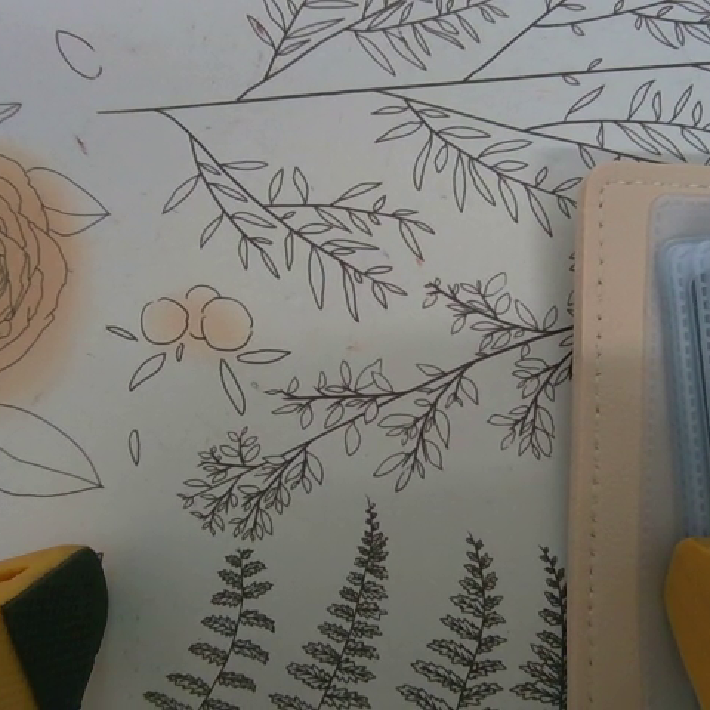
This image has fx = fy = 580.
Move the end effector until it points at the card holder seen at (638, 207) — how far in each direction, sideways and vertical? Use cm. No need to be exact. Just the number. Use signs: + is right and down. +4, -5
6 centimetres forward along the gripper axis — would that still leave it short of the card holder seen at (638, 207)? Answer yes or no. No.
